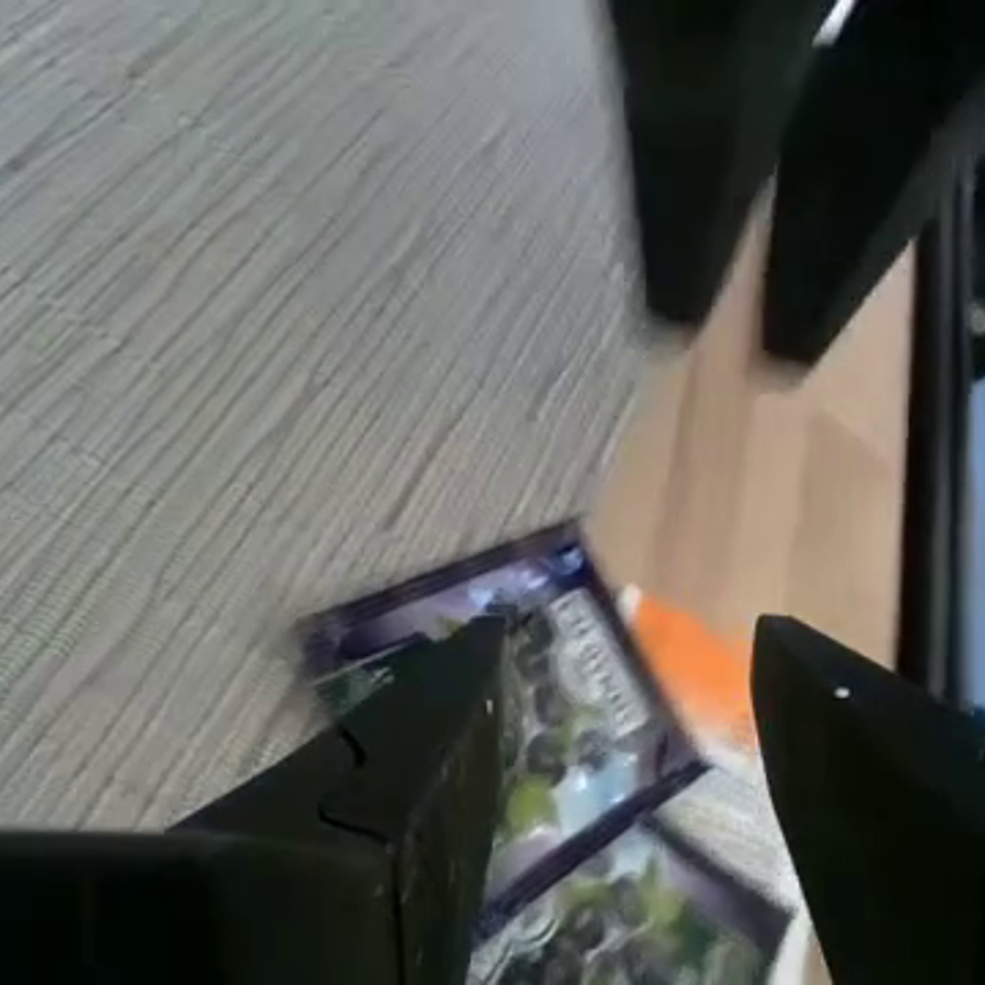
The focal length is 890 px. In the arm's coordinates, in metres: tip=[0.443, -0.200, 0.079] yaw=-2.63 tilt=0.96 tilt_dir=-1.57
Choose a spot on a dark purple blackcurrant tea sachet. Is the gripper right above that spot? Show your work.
Dark purple blackcurrant tea sachet: pixel (597, 748)
Spot straight below the gripper: (356, 745)
Offset right in the image ≈ 0.048 m
Offset up in the image ≈ 0.003 m
Image right, in the arm's axes = (cos(yaw), sin(yaw)) = (cos(-2.63), sin(-2.63)) = (-0.872, -0.490)
Image up, in the arm's axes = (-sin(yaw), cos(yaw)) = (0.490, -0.872)
Move = offset right × image right + offset up × image up = 0.048 × (-0.872, -0.490) + 0.003 × (0.490, -0.872) = (-0.040, -0.026) m
Target = tip + move = (0.443, -0.200) + (-0.040, -0.026) = (0.403, -0.226) m
Distance to move = √((-0.040)² + (-0.026)²) = 0.048 m
Lined up (within 0.02 m)? 0.048 ≥ 0.02, so no
